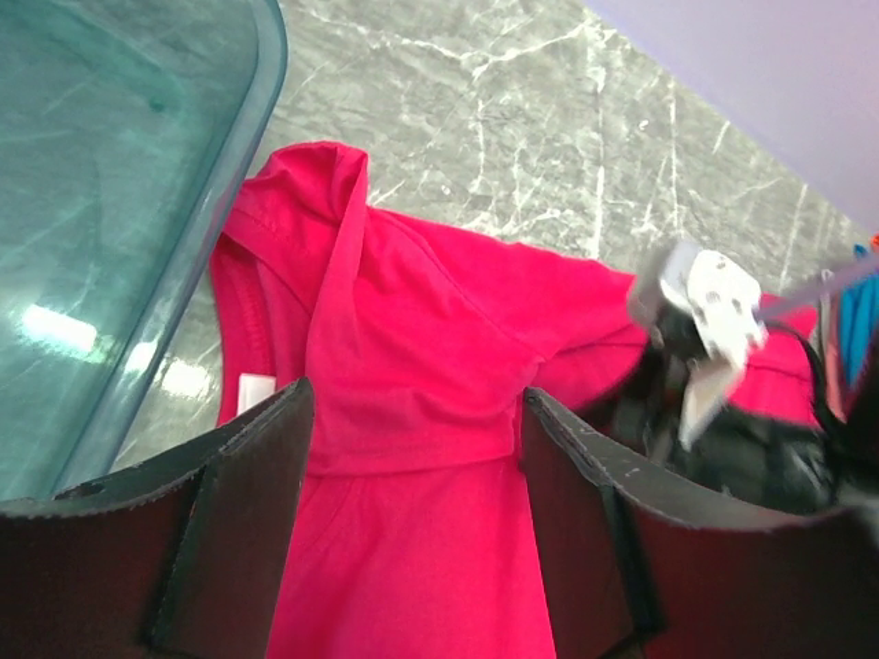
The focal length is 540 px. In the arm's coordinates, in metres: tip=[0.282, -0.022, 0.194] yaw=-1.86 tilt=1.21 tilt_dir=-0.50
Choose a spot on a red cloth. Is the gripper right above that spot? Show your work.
Red cloth: pixel (419, 326)
Going straight down, the gripper lands at: (273, 438)
Gap right in the image ≈ 0.086 m
Gap up in the image ≈ 0.077 m
Image right, in the arm's axes = (cos(yaw), sin(yaw)) = (cos(-1.86), sin(-1.86)) = (-0.285, -0.958)
Image up, in the arm's axes = (-sin(yaw), cos(yaw)) = (0.958, -0.285)
Move = gap right * image right + gap up * image up = 0.086 * (-0.285, -0.958) + 0.077 * (0.958, -0.285) = (0.049, -0.104) m
Target = tip + move = (0.282, -0.022) + (0.049, -0.104) = (0.331, -0.126) m
Distance to move = sqrt(0.049^2 + (-0.104)^2) = 0.115 m
Lined up (within 0.02 m)? 0.115 >= 0.02, so no
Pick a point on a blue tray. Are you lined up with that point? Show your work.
Blue tray: pixel (139, 102)
Going straight down, the gripper lands at: (273, 438)
Gap right in the image ≈ -0.095 m
Gap up in the image ≈ 0.186 m
Image right, in the arm's axes = (cos(yaw), sin(yaw)) = (cos(-1.86), sin(-1.86)) = (-0.285, -0.958)
Image up, in the arm's axes = (-sin(yaw), cos(yaw)) = (0.958, -0.285)
Move = gap right * image right + gap up * image up = -0.095 * (-0.285, -0.958) + 0.186 * (0.958, -0.285) = (0.205, 0.038) m
Target = tip + move = (0.282, -0.022) + (0.205, 0.038) = (0.487, 0.016) m
Distance to move = sqrt(0.205^2 + 0.038^2) = 0.208 m
Lined up (within 0.02 m)? 0.208 >= 0.02, so no
